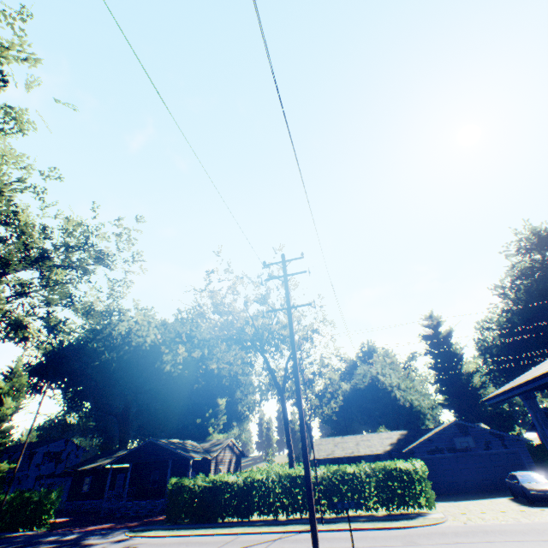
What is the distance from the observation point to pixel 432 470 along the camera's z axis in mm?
26297

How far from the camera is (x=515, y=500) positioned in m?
19.8

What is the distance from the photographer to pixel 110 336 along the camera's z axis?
188ft

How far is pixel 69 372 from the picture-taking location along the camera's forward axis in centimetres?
5253

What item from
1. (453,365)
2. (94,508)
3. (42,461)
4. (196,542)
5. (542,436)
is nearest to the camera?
(542,436)

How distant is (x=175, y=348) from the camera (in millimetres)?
55812

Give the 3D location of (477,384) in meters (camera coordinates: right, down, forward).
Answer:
(33.19, 17.96, 44.72)

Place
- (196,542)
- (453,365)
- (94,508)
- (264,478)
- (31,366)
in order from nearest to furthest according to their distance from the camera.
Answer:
(196,542) < (264,478) < (94,508) < (453,365) < (31,366)

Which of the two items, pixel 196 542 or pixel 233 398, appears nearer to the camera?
pixel 196 542

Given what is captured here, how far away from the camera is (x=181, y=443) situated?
34.2m

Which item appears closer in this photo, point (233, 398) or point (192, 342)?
point (192, 342)

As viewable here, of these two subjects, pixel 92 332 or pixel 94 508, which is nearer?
pixel 94 508

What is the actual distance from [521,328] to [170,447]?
4676 cm

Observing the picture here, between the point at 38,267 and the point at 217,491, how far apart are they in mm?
20646

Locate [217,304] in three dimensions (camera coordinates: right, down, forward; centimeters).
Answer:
(-769, 417, 3756)

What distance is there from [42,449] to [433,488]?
63.1 metres

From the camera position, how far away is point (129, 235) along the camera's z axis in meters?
23.4

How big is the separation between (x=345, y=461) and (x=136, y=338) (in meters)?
47.4

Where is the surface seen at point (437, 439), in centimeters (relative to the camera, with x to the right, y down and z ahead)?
(1631, 1656, 2739)

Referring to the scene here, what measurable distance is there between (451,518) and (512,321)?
36.3 meters

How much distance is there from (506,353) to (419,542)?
145 feet

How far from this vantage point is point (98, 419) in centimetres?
6700

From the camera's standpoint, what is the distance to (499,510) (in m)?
17.3
